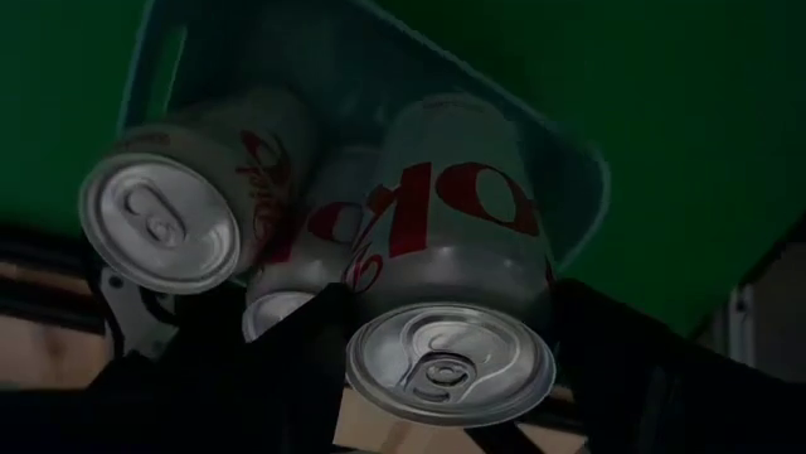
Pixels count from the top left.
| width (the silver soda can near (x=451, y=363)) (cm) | 5.2 |
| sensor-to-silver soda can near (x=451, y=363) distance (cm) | 9.8 |
